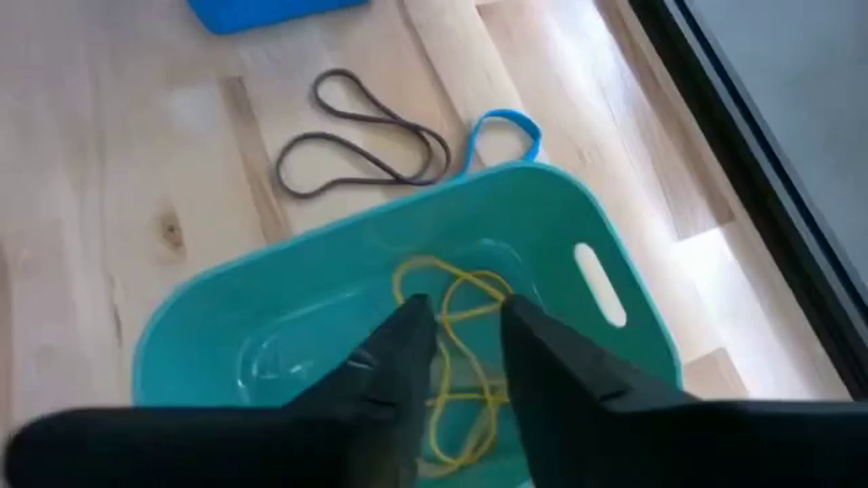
**Question:** By how much should the gripper move forward to bring its tips level with the teal basket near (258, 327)?
**Answer:** 5.8 centimetres

**Question:** Does the teal basket lie left or right of the jaws?
**Answer:** left

**Question:** Please report the up or down distance, in the wrist camera image, between the gripper's pointing line and the teal basket.
**Answer:** 3.9 centimetres down

